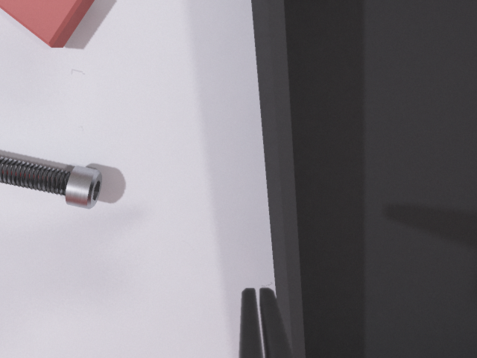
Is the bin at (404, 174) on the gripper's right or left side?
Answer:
right
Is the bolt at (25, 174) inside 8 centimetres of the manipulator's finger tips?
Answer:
No.
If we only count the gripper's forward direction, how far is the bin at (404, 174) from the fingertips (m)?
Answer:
0.093
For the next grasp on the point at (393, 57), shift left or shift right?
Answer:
right
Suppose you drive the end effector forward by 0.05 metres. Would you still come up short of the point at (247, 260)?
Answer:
Yes.
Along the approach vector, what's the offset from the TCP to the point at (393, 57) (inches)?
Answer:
3.7
